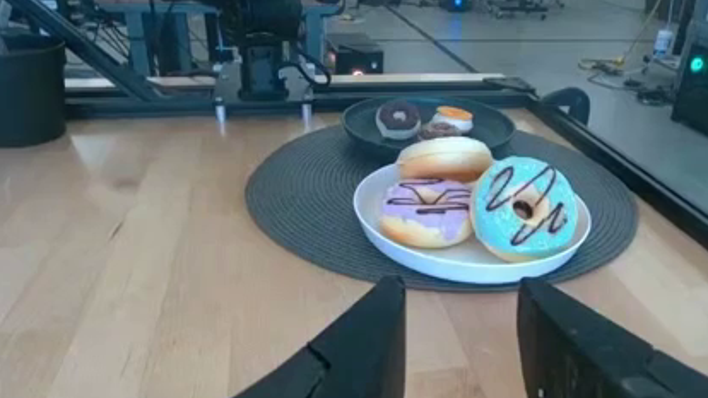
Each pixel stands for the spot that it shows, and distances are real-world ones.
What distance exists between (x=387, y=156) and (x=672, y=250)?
28.0cm

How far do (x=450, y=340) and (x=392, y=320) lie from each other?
26.9 centimetres

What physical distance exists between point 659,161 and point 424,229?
300.1 centimetres

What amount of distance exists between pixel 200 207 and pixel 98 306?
14.1 cm

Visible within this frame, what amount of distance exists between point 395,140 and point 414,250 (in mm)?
222

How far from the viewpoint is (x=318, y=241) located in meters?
0.445

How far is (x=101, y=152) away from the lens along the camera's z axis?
0.612 metres

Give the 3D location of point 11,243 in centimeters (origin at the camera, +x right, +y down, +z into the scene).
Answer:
(-26.1, 3.5, 45.0)

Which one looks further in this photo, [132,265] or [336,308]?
[132,265]

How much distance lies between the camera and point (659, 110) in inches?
148.47

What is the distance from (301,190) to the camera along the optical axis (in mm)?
526

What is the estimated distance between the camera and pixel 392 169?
51.8 cm

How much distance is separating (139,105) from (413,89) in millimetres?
362

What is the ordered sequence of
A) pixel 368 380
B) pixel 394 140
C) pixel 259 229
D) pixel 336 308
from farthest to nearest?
pixel 394 140 > pixel 259 229 > pixel 336 308 > pixel 368 380

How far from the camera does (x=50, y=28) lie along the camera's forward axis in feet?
2.169

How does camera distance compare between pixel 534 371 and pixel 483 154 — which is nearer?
pixel 534 371

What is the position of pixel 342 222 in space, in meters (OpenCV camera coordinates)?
(-0.008, 0.020, 0.472)

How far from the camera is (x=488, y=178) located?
1.352 feet

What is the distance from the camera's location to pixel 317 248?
0.437 metres

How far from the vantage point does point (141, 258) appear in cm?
42.8

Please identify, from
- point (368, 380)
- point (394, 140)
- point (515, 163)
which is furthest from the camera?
point (394, 140)

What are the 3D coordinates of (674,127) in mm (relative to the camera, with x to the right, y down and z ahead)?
(2082, -471, 3430)
